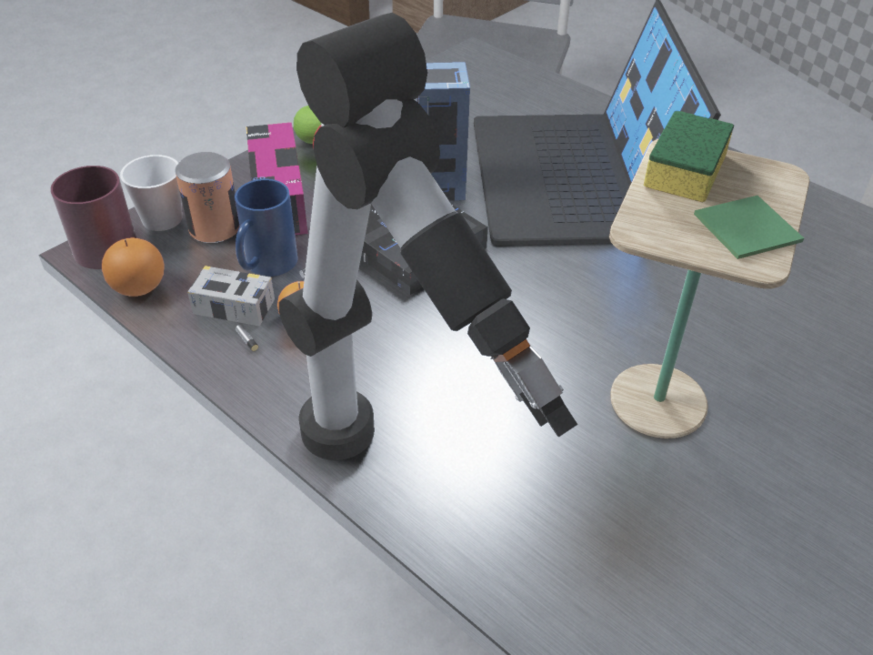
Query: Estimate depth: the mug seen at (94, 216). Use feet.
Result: 3.8 feet.
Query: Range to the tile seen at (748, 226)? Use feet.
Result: 2.7 feet.
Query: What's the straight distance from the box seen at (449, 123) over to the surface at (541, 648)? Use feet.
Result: 2.4 feet.
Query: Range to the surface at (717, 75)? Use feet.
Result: 11.1 feet.
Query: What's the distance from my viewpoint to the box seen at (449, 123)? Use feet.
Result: 4.1 feet.
